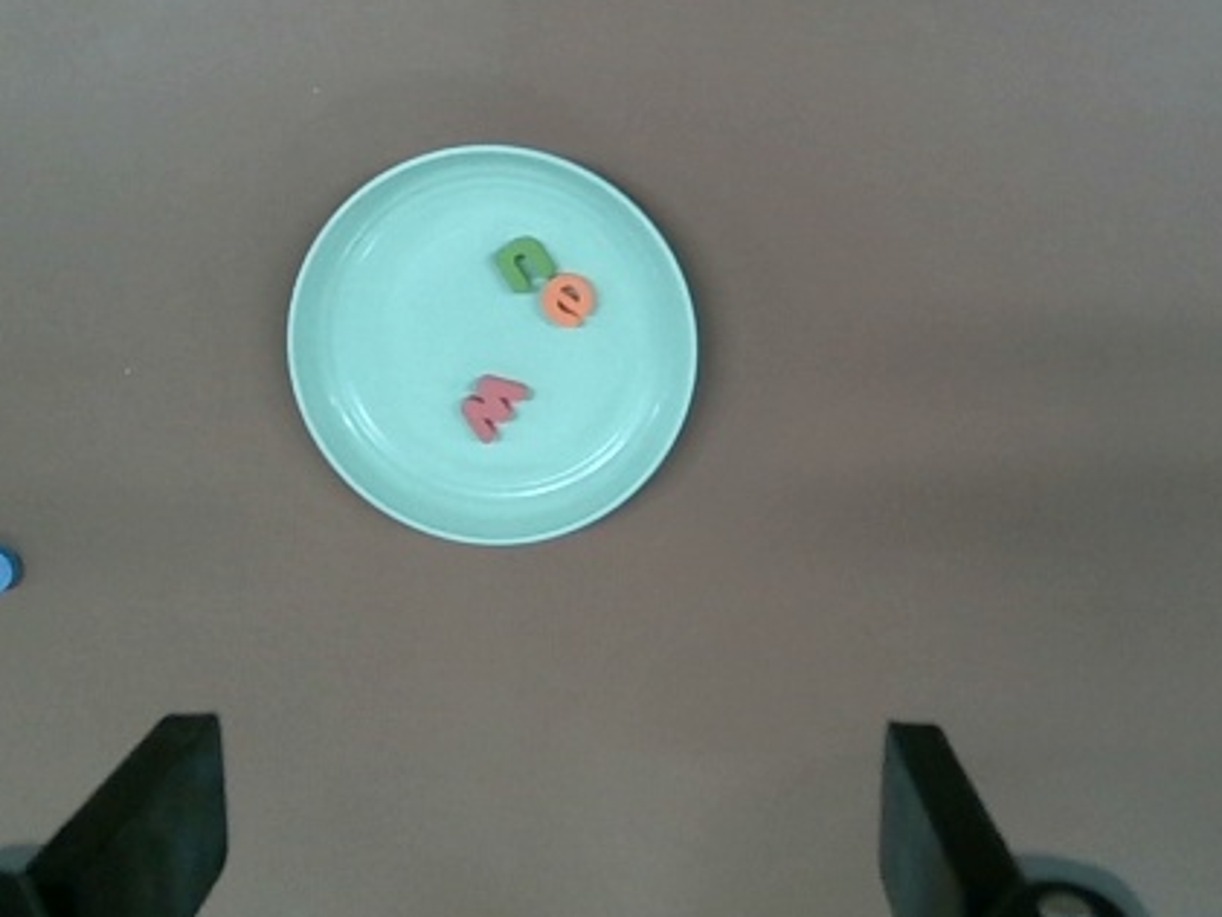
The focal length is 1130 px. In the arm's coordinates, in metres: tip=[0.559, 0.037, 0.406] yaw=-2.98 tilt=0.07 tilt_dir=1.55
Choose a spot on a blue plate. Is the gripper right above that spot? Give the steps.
Blue plate: at (407, 317)
Where the gripper would land: (617, 307)
Error right in the picture ≈ -0.105 m
Error up in the picture ≈ -0.005 m
Picture right, in the arm's axes = (cos(yaw), sin(yaw)) = (cos(-2.98), sin(-2.98)) = (-0.987, -0.161)
Picture up, in the arm's axes = (-sin(yaw), cos(yaw)) = (0.161, -0.987)
Move = error right × picture right + error up × picture up = -0.105 × (-0.987, -0.161) + (-0.005) × (0.161, -0.987) = (0.103, 0.022) m
Target = tip + move = (0.559, 0.037) + (0.103, 0.022) = (0.662, 0.059) m
Length of the move = √(0.103² + 0.022²) = 0.105 m
Lined up (within 0.02 m)? 0.105 ≥ 0.02, so no
